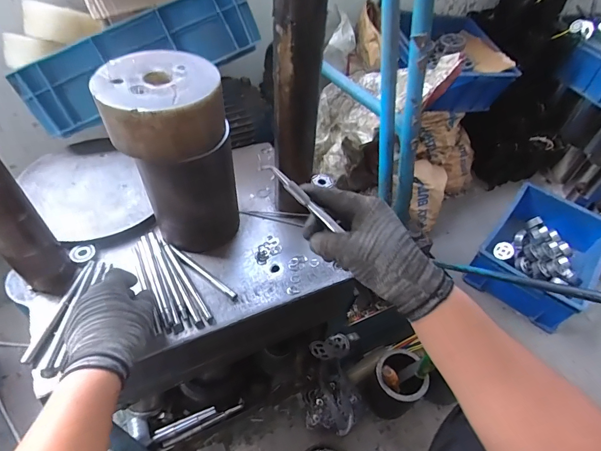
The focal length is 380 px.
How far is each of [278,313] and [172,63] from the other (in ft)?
1.617

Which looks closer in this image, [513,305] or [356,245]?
[356,245]

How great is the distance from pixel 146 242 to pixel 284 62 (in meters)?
0.336

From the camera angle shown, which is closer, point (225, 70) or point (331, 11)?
point (225, 70)

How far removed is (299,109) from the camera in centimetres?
53.1

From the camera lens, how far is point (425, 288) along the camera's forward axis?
13.60 inches

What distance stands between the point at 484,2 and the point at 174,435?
1.624 metres

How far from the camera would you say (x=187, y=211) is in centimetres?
55.1

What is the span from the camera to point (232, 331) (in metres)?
0.777

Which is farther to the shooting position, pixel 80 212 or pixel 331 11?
pixel 331 11

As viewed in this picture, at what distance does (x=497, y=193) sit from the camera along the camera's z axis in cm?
140.0

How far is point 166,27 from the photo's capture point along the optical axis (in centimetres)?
69.1

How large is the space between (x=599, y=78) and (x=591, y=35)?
157 millimetres

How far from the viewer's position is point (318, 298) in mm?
751

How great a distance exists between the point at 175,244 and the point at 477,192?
3.898 ft

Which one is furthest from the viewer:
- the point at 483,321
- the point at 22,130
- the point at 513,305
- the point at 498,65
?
the point at 498,65

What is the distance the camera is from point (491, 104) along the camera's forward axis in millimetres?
1282

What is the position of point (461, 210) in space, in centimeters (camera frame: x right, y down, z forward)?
(59.5, -5.3, 137.3)

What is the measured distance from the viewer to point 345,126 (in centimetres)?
84.4

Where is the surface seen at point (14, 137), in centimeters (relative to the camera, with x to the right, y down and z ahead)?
(-69.8, -21.2, 95.4)

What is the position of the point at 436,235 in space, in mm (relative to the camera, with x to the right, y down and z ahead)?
(464, 39, 1265)

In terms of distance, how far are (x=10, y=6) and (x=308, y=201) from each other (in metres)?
0.842

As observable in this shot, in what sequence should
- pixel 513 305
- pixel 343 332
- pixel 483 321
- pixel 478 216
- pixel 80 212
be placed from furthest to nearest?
1. pixel 478 216
2. pixel 513 305
3. pixel 343 332
4. pixel 80 212
5. pixel 483 321
